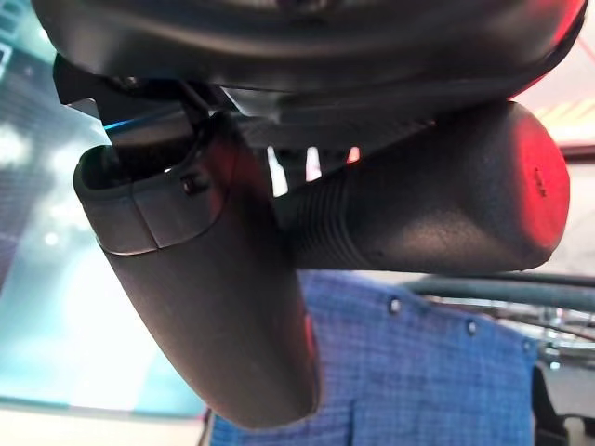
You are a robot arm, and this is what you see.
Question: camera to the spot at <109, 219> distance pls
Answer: 6.0 centimetres

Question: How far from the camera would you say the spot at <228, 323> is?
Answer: 7.3 centimetres

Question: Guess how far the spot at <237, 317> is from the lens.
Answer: 7.3 centimetres

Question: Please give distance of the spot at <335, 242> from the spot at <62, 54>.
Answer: 6.9 centimetres

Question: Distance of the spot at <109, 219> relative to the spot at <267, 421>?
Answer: 7.9 centimetres

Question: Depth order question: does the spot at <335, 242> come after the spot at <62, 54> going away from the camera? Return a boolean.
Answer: true

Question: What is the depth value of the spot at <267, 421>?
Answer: 9.3 centimetres

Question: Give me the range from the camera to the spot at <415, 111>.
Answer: 6.5 centimetres

